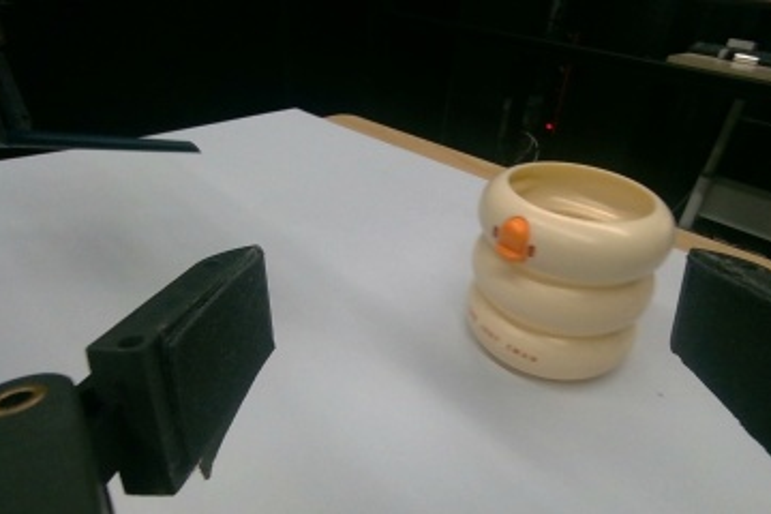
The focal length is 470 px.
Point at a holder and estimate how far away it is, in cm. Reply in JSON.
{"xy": [564, 266], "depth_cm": 21.8}
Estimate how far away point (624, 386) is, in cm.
26.3
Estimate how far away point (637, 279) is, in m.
0.233
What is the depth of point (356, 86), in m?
1.615
